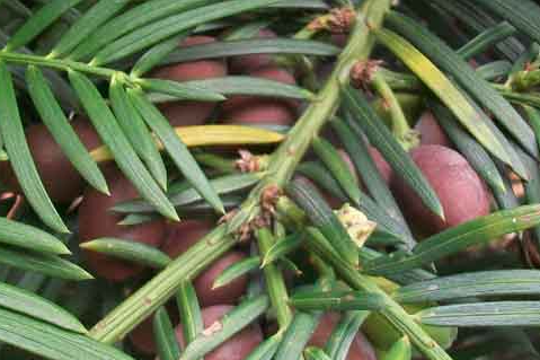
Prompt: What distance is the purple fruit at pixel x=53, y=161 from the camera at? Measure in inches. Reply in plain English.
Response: The purple fruit at pixel x=53, y=161 sits 11.0 inches from the camera.

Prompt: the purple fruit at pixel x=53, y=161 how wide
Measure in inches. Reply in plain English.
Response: The width across the purple fruit at pixel x=53, y=161 works out to 0.7 inches.

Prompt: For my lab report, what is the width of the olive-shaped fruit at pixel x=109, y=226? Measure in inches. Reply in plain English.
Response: The olive-shaped fruit at pixel x=109, y=226 has a width of 0.7 inches.

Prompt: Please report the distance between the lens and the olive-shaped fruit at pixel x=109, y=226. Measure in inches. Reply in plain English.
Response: The olive-shaped fruit at pixel x=109, y=226 sits 10.8 inches from the camera.

